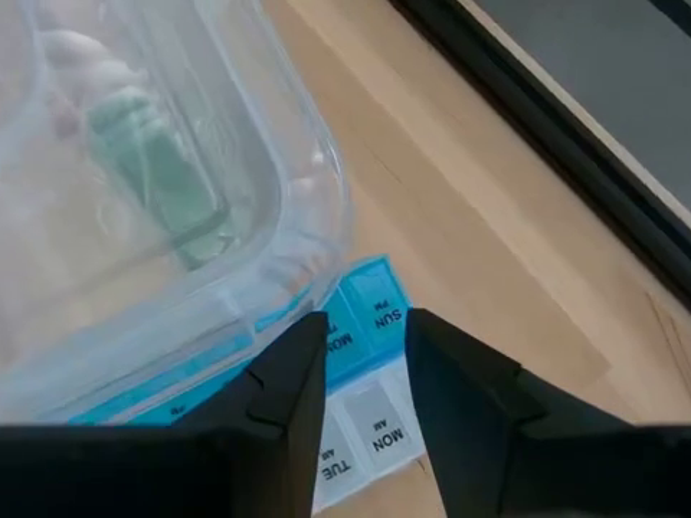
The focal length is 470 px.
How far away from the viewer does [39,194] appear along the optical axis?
0.908 feet

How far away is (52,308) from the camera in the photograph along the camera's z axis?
0.259 m

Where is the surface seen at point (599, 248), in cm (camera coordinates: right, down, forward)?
(14.4, -0.6, 27.4)

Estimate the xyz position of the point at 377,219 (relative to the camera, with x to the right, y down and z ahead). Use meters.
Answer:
(0.018, -0.023, 0.277)

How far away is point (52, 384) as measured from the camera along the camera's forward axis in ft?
0.806

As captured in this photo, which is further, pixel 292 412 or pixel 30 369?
pixel 30 369

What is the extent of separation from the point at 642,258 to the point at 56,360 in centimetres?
33.3

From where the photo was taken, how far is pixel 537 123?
28.5 cm

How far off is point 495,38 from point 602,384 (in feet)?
0.699

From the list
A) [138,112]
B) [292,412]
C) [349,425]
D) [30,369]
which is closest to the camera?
[292,412]

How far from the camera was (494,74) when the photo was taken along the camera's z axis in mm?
292

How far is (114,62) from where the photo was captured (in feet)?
0.991

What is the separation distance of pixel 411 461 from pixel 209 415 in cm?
19.8

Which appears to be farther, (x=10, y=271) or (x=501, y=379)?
(x=10, y=271)

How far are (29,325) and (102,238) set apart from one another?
0.208 ft

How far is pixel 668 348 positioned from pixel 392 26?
0.831 feet

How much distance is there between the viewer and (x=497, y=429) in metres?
0.065

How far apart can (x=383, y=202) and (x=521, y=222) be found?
8.1 centimetres

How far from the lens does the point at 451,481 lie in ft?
0.266

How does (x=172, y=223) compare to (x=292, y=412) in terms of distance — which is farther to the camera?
(x=172, y=223)

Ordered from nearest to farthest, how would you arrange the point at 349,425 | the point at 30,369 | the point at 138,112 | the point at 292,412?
the point at 292,412
the point at 349,425
the point at 30,369
the point at 138,112

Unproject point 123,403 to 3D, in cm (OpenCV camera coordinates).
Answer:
(-10.5, 6.8, 21.5)

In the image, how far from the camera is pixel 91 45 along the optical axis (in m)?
0.306
